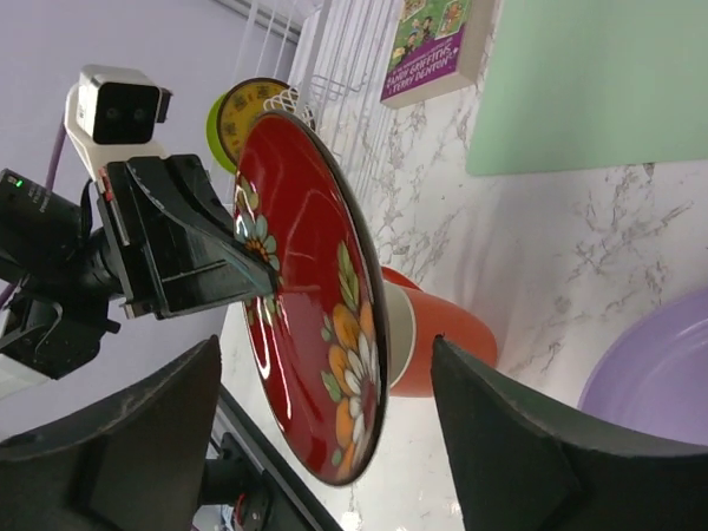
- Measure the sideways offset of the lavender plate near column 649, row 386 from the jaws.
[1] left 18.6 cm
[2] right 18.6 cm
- [2]
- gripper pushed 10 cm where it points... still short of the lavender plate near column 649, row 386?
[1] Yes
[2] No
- [2]
